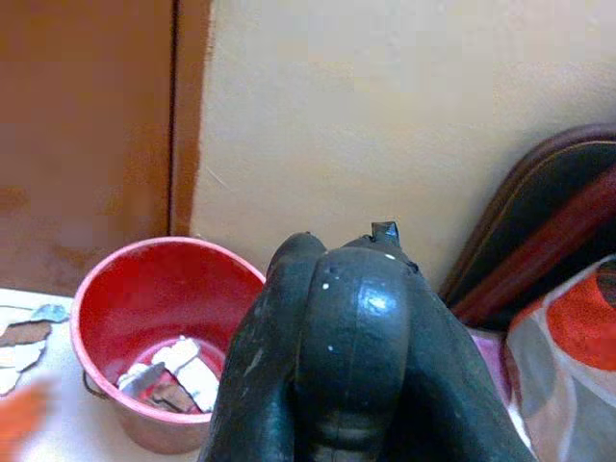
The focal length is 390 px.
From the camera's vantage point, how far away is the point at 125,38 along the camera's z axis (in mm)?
431

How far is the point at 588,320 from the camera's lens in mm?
466

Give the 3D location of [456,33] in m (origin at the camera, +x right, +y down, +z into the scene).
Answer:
(0.162, -0.208, 0.420)

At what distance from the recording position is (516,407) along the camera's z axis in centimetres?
55.0

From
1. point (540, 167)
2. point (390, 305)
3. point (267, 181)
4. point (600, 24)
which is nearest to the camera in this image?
point (390, 305)

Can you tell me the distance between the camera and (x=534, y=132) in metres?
0.507

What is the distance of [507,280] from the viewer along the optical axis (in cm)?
57.6

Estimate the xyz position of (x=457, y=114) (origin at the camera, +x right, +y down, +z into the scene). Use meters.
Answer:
(0.189, -0.140, 0.489)

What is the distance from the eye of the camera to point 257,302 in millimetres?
71

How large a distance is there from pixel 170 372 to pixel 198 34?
0.587 m

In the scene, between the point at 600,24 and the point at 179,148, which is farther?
the point at 179,148

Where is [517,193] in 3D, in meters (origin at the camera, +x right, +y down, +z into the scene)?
(0.282, -0.041, 0.520)

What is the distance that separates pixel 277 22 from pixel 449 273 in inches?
20.01

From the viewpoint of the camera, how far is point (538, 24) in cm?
41.5

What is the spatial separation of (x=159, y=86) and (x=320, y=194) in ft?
0.859

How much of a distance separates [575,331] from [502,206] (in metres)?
0.180

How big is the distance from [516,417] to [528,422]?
0.024m

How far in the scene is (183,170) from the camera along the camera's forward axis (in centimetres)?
56.9

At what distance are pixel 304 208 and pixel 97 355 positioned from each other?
0.389 m

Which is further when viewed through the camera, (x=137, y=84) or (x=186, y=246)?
(x=186, y=246)

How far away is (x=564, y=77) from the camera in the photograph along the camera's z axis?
45.7 cm

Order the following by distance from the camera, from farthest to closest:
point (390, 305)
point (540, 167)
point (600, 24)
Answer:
point (540, 167)
point (600, 24)
point (390, 305)

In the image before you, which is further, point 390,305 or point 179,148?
point 179,148
